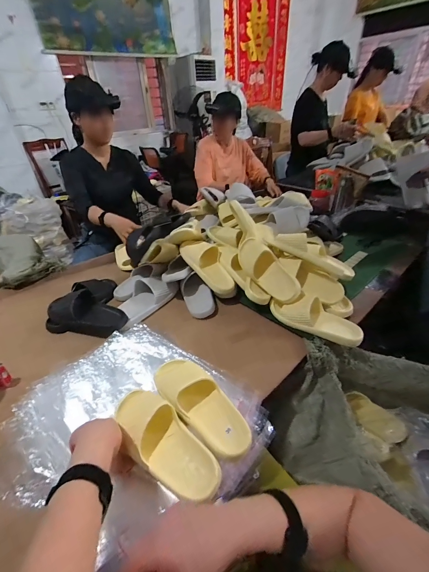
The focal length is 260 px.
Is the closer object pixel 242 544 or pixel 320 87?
pixel 242 544

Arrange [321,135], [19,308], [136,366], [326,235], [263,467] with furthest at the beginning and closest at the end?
[321,135], [326,235], [19,308], [136,366], [263,467]

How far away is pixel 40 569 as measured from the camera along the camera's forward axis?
9.43 inches

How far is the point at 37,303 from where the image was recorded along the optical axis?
0.980 m

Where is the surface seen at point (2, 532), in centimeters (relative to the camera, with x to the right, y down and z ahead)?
(-33.9, 39.4, 41.4)

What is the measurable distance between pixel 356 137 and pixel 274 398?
204.9 centimetres

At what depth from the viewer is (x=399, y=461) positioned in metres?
0.676

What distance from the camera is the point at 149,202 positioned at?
1.648m

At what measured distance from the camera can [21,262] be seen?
3.466ft

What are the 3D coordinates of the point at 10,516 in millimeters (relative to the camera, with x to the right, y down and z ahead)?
(-340, 383, 431)

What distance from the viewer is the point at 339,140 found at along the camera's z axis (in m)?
2.136

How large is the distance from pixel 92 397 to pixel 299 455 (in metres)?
0.513

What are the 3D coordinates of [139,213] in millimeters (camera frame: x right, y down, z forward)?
(-486, -471, 1683)

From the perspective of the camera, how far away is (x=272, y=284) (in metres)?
0.800

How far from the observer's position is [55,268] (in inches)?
44.88

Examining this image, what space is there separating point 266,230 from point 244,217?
97 mm

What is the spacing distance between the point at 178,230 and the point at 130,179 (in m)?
0.872

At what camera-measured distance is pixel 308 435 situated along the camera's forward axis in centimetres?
65.3

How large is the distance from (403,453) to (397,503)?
8.25 inches

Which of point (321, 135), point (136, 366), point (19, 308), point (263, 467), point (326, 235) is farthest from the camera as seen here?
point (321, 135)

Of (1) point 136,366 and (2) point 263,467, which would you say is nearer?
(2) point 263,467

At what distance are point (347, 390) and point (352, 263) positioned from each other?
0.564 metres

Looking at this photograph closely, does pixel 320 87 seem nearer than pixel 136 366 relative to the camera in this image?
No
